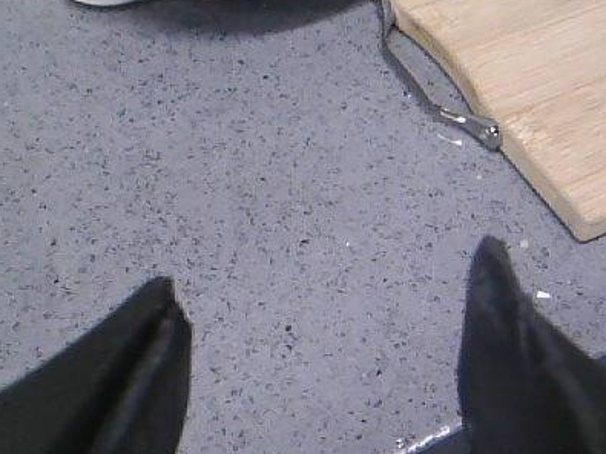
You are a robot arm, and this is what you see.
| farther object (the point at (424,134) | the point at (418,387)) | The point at (424,134) |
| the point at (347,437) depth (from camera) | 27.8 centimetres |
| distance from the point at (347,437) to the point at (128,316) | 19.1 centimetres |
| lens-to-point at (128,316) distance | 10.2 centimetres |
| the point at (128,169) camera depth | 35.8 centimetres |
| distance the point at (408,433) to the point at (128,169) | 17.7 centimetres |
| the point at (322,350) distance from lens | 29.8 centimetres |
